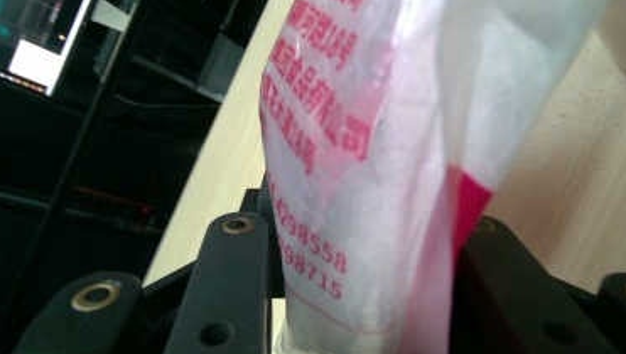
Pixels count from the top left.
Operator: Distance, the surface at (102, 235) to the surface at (215, 262)? A rough figure will do.
Robot: 1.5 meters
Operator: Distance, the surface at (41, 54) to the surface at (41, 268)? A rough figure will do.
Robot: 0.9 meters
Operator: Distance, the surface at (98, 245) to the surface at (596, 268)? A rough figure will do.
Robot: 1.6 meters
Operator: Checking: how far is the surface at (98, 245) from my camera right now? A rough figure will do.
Robot: 1.4 meters
